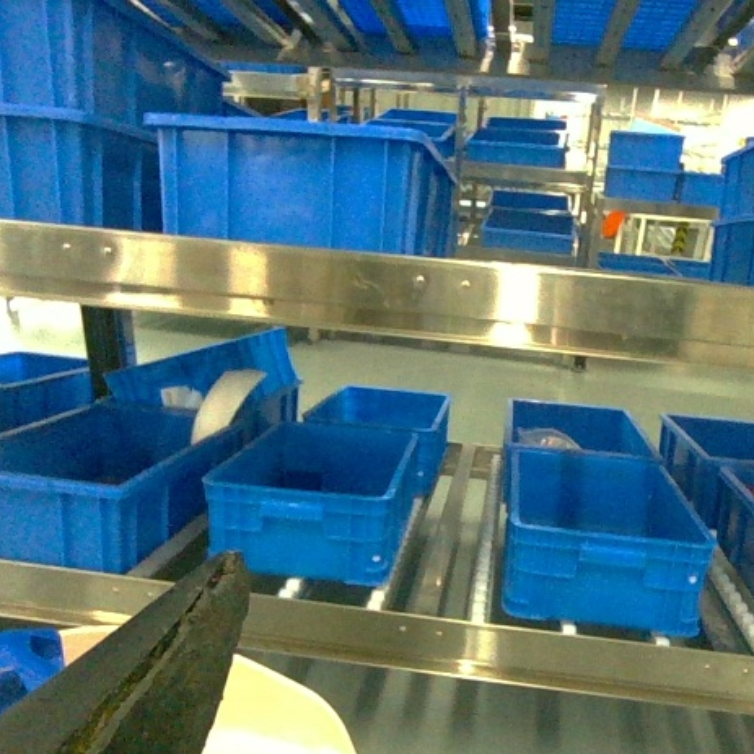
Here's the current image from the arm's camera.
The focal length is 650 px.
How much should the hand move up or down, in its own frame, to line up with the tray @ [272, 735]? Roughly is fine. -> 9in down
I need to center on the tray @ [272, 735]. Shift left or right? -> left
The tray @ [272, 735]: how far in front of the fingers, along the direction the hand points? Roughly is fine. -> about 5in
